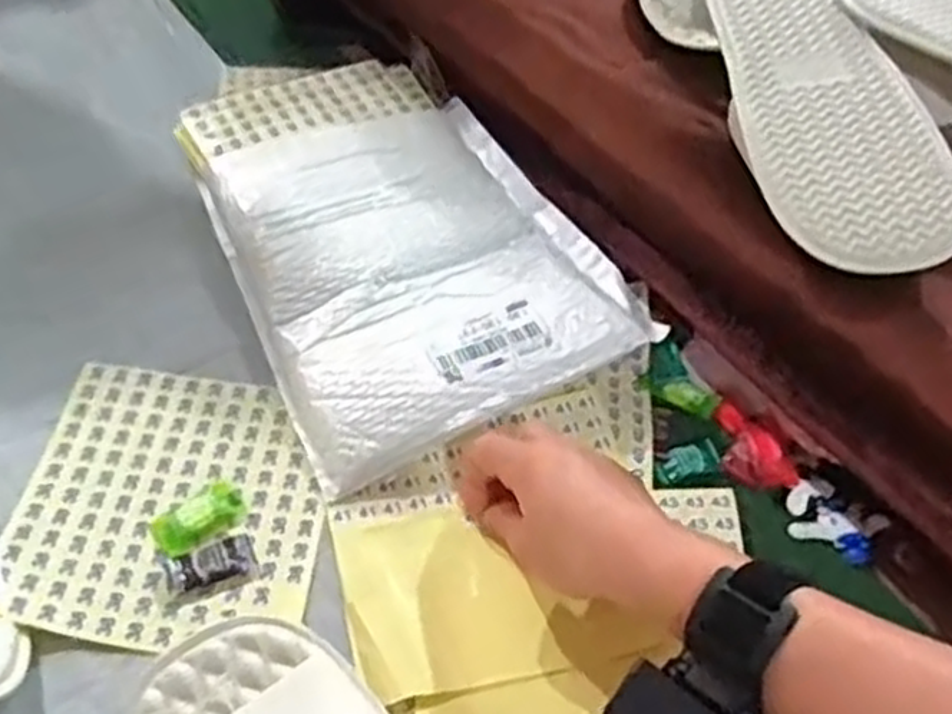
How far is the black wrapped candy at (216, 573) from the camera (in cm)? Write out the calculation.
Edge pixels: (164, 585), (254, 553)
True size ≈ 4.9 cm
Size in the image = √((254 - 164)² + (585 - 553)²) = 96 px
Focal length ≈ 970 px
Distance from the camera = focal length × true size / size in the image = 970 × 4.9 / 96 = 49.5 cm
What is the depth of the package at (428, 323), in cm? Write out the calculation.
Edge pixels: (289, 413), (607, 257)
True size ≈ 22.8 cm
Size in the image = √((607 - 289)² + (413 - 257)²) = 354 px
Distance from the camera = focal length × true size / size in the image = 970 × 22.8 / 354 = 62.5 cm
